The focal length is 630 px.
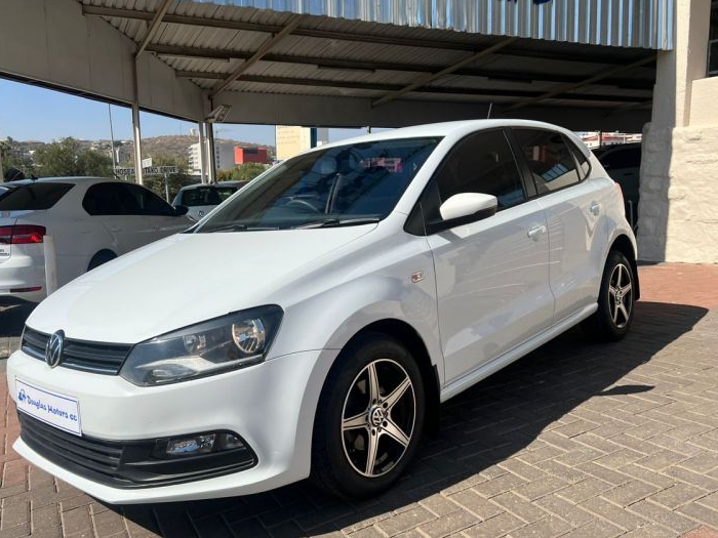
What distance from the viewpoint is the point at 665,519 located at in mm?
2642

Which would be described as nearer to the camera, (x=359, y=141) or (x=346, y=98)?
(x=359, y=141)

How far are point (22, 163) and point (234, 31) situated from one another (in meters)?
5.71

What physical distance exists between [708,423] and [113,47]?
14833 mm

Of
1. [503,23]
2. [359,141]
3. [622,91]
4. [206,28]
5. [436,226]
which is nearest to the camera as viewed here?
[436,226]

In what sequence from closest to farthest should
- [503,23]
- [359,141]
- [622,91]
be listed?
[359,141] < [503,23] < [622,91]

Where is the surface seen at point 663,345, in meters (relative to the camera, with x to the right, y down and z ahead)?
(2.46, 0.62, 5.16)

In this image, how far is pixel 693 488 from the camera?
9.45ft

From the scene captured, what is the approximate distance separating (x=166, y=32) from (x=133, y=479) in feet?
46.9

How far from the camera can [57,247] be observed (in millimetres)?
6427

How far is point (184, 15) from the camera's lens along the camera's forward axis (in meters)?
13.4

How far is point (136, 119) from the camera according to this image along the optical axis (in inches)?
653

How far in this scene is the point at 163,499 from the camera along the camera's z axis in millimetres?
2427

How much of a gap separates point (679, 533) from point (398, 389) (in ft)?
4.15

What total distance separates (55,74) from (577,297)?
1169cm

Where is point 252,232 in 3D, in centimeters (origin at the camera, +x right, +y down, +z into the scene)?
(-58, -20, 347)

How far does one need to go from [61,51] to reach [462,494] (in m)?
12.7

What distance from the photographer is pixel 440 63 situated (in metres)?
18.6

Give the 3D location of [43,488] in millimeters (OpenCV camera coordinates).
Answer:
(-1639, 1141, 3254)

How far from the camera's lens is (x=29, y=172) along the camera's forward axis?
466 inches

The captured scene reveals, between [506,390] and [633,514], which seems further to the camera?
[506,390]

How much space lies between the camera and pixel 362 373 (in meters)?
2.75

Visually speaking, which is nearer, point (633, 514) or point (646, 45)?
point (633, 514)
